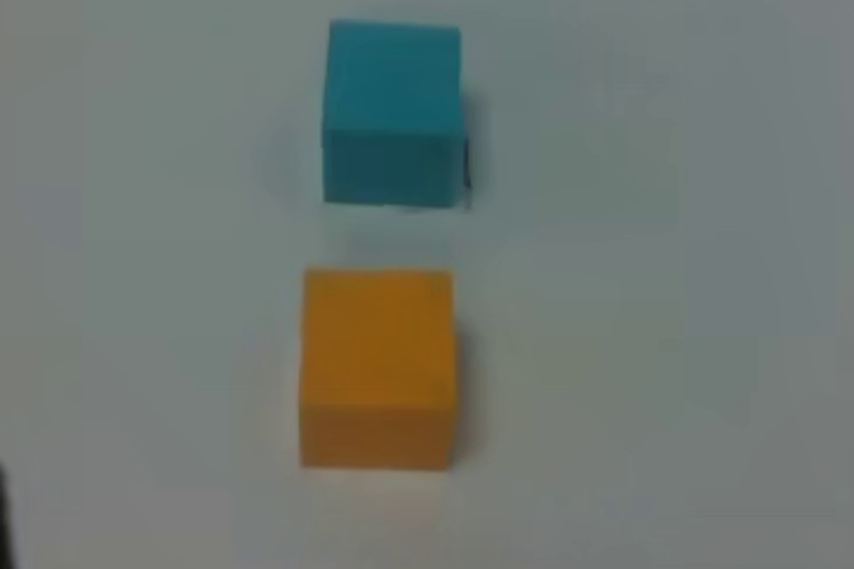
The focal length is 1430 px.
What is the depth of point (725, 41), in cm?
48.7
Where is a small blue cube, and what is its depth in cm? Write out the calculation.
Position in the image: (396, 114)
Edges: (395, 24), (395, 203)
Apparent span = 203 - 24 = 179 px
True span ~ 5.5 cm
Depth = focal length * true span / apparent span = 1430 * 5.5 / 179 = 43.9 cm
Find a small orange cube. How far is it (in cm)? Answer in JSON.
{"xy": [379, 367], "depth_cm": 36.8}
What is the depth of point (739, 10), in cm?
49.5
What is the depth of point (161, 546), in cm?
37.7
